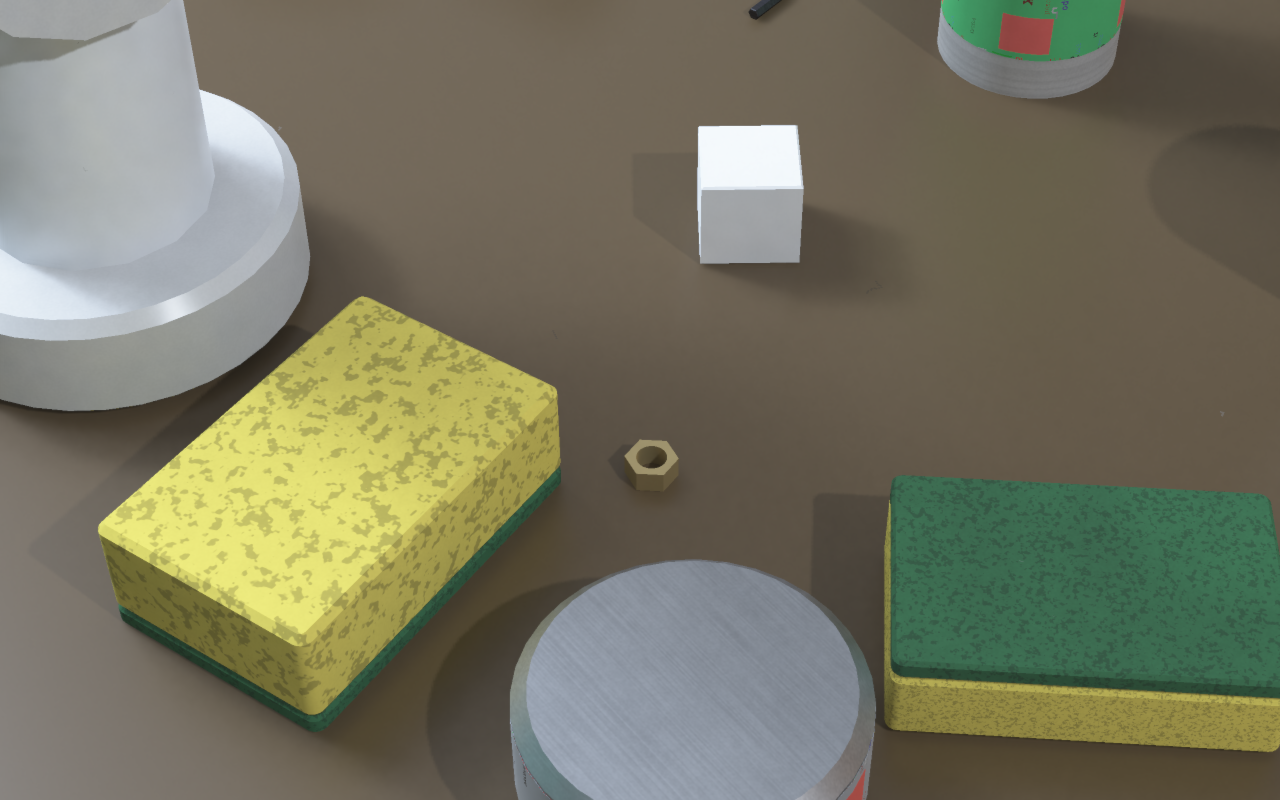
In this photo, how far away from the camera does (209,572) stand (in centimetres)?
53.8

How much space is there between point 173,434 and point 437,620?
4.07 inches

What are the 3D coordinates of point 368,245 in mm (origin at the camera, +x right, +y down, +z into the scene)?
(-83, -47, 678)

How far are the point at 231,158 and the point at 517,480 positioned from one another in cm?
14.5

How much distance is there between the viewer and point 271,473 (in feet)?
1.840

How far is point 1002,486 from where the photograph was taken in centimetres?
56.7

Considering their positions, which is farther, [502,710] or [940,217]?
[940,217]

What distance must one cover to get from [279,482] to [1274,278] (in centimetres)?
30.5

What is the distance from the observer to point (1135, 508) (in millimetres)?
562

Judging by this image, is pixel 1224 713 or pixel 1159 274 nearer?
pixel 1224 713

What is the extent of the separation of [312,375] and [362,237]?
0.105 m

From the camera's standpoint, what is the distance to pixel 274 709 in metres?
0.552

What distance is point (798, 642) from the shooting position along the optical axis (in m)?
0.523

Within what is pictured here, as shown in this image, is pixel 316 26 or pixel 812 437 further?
pixel 316 26

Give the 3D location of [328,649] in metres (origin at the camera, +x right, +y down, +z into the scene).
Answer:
(-0.075, 0.060, 0.533)

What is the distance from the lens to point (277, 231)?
24.91 inches

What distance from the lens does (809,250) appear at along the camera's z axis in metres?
0.675
